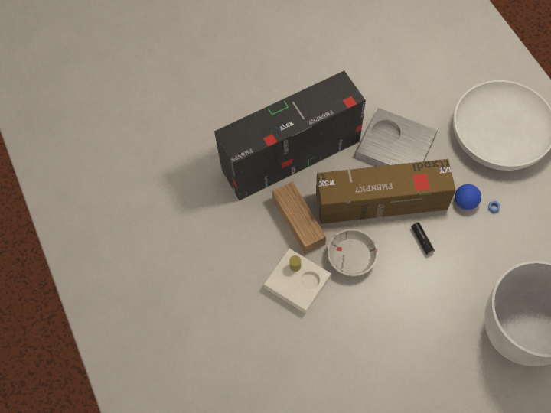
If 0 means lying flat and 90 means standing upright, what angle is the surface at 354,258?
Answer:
around 0°
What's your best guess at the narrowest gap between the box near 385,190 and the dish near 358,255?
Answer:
around 2.3 centimeters
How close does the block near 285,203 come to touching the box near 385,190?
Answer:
around 1.0 centimeters
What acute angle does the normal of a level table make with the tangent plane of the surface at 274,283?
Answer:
around 90°
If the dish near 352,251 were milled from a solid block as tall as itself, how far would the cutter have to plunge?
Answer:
around 1.6 centimeters
